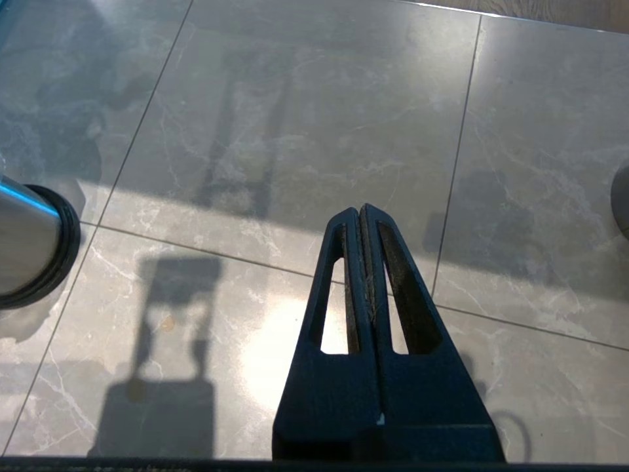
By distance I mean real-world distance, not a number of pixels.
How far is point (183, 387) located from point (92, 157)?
0.458 meters

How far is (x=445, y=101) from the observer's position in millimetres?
766

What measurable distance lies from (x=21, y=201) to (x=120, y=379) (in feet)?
1.033

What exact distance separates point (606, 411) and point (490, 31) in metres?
0.694

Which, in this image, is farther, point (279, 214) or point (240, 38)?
point (240, 38)

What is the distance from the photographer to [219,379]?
0.653 metres

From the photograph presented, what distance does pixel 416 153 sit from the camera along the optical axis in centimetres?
74.0

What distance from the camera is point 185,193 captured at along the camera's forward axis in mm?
752

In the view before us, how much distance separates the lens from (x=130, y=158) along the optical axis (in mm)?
782

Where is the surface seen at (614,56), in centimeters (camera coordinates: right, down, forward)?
(56.3, -33.8, 76.5)

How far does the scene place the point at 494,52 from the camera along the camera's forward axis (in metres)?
0.789

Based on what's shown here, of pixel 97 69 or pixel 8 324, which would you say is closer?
pixel 8 324

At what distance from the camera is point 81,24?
881 millimetres

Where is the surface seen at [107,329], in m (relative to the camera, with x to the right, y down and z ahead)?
(-0.340, 0.154, 0.692)

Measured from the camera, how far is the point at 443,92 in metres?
0.772

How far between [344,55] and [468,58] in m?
0.235

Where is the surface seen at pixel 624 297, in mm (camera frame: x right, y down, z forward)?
(486, 96, 634)

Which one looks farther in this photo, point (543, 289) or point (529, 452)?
point (543, 289)

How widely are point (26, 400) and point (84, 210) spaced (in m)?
0.321

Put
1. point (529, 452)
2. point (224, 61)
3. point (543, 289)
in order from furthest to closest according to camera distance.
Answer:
point (224, 61)
point (543, 289)
point (529, 452)

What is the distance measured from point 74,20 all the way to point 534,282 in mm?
1026

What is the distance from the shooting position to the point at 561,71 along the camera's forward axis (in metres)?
0.764

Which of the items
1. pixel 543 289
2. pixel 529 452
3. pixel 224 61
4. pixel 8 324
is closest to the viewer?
pixel 529 452
